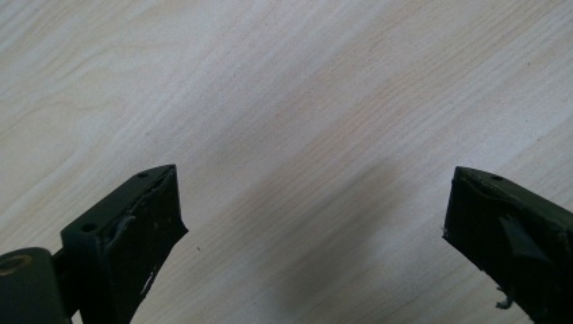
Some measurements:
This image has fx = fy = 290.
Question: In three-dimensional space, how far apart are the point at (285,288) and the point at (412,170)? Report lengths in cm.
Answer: Approximately 7.6 cm.

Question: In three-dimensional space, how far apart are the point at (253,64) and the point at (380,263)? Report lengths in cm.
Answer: Approximately 10.5 cm.

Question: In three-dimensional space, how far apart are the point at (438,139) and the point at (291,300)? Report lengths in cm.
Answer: Approximately 9.6 cm.

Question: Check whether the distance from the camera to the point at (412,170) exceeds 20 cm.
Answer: No.

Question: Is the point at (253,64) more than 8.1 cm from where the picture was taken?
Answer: Yes.

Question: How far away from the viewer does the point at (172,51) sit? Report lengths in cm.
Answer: The camera is 13.6 cm from the point at (172,51).

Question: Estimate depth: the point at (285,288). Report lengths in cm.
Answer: 13.1 cm from the camera.

